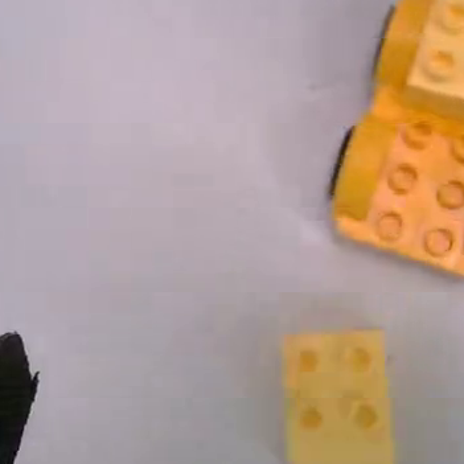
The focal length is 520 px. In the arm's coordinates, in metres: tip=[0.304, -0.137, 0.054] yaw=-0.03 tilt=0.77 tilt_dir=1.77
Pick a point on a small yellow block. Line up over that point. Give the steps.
Small yellow block: at (339, 410)
Going straight down, the gripper lands at: (319, 343)
Gap right in the picture ≈ 0.006 m
Gap up in the picture ≈ -0.019 m
Picture right, in the arm's axes = (cos(yaw), sin(yaw)) = (cos(-0.03), sin(-0.03)) = (1.000, -0.030)
Picture up, in the arm's axes = (-sin(yaw), cos(yaw)) = (0.030, 1.000)
Move = gap right × picture right + gap up × picture up = 0.006 × (1.000, -0.030) + (-0.019) × (0.030, 1.000) = (0.005, -0.019) m
Goal = tip + move = (0.304, -0.137) + (0.005, -0.019) = (0.309, -0.156) m
Length of the move = √(0.005² + (-0.019)²) = 0.01965 m
Lined up to begin with (within 0.02 m)? 0.01965 < 0.02, so yes
